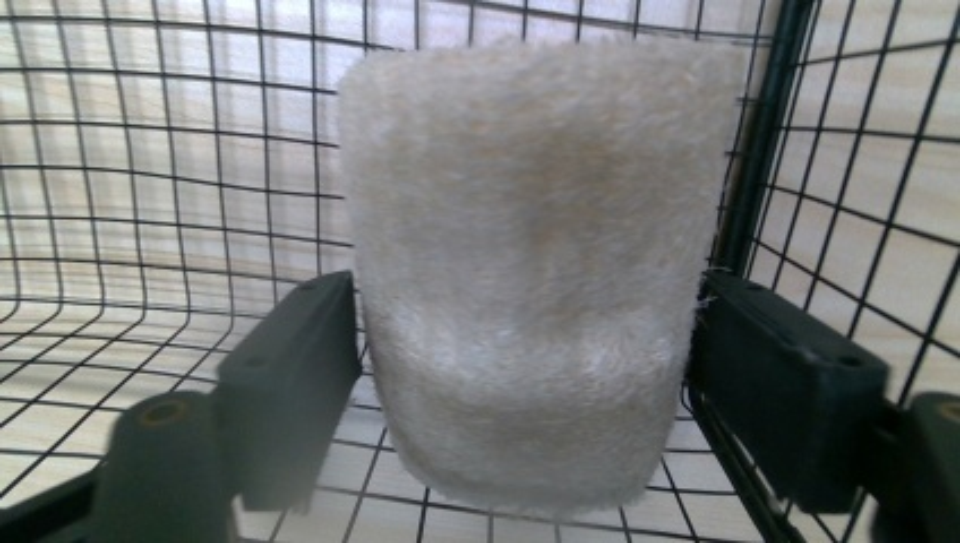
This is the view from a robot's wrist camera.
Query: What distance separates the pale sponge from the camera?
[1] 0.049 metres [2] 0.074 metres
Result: [1] 0.049 metres
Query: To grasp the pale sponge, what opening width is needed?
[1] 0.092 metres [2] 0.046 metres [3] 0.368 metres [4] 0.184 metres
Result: [2] 0.046 metres
